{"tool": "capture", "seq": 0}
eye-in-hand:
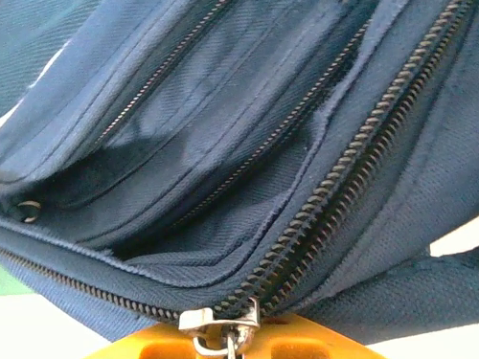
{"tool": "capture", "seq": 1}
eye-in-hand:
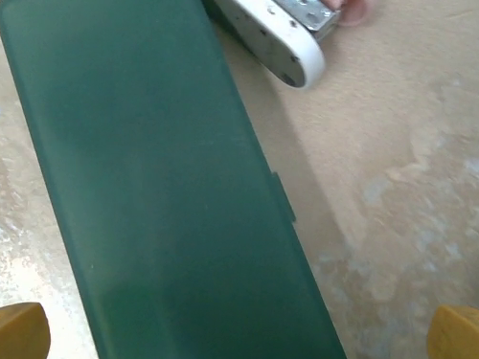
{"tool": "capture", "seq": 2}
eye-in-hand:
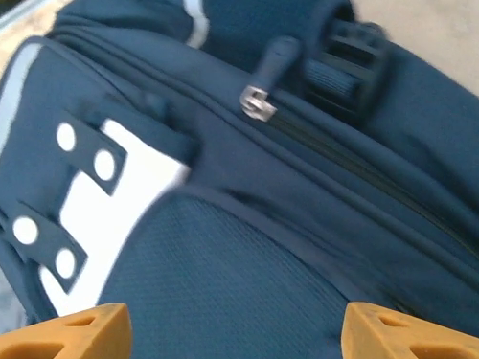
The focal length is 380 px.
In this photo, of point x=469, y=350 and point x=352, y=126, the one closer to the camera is point x=469, y=350.
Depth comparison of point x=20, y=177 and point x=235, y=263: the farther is point x=20, y=177.
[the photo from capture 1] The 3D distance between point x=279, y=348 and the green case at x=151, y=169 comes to 2.6 in.
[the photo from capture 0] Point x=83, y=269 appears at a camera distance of 4.0 in.
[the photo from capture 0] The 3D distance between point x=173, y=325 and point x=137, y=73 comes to 4.0 in.
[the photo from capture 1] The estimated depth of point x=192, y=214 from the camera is 4.6 in.
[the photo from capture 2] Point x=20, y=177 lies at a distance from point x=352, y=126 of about 7.9 in.
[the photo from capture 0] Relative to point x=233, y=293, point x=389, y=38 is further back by 0.9 in.
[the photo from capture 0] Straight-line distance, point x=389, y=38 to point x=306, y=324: 3.1 in.
